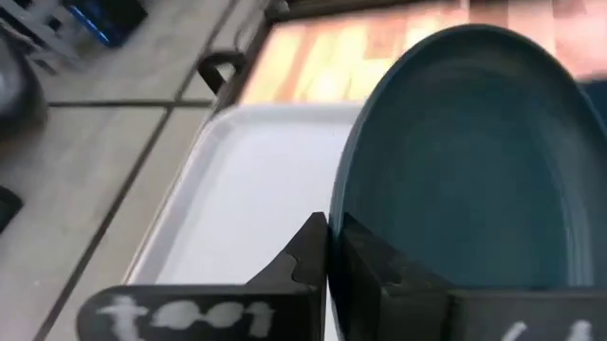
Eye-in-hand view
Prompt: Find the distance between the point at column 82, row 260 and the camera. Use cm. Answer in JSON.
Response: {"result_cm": 166.6}

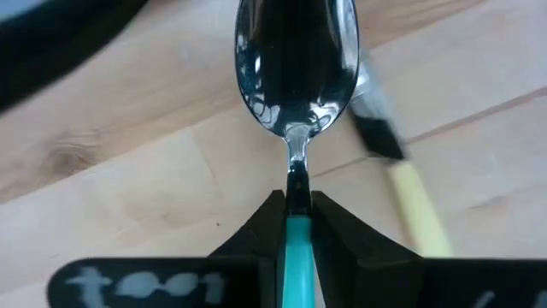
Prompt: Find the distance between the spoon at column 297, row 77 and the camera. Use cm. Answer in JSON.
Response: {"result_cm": 9.1}

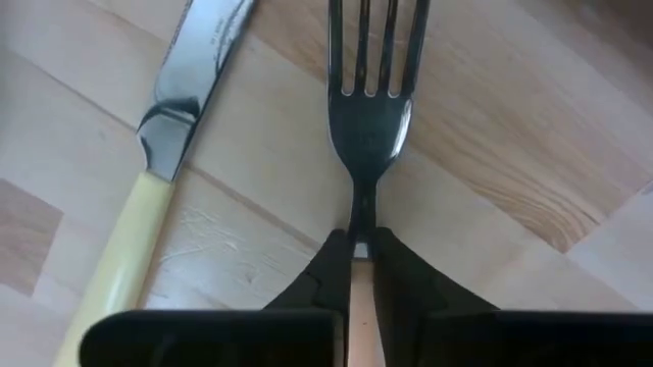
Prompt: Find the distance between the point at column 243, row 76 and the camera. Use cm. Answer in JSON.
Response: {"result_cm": 7.7}

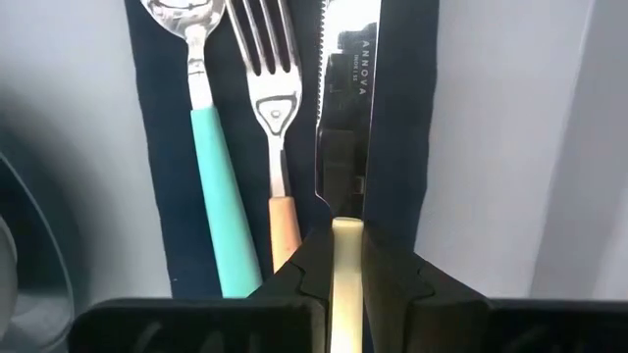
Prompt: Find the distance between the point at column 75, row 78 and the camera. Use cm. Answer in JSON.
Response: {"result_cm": 15.3}

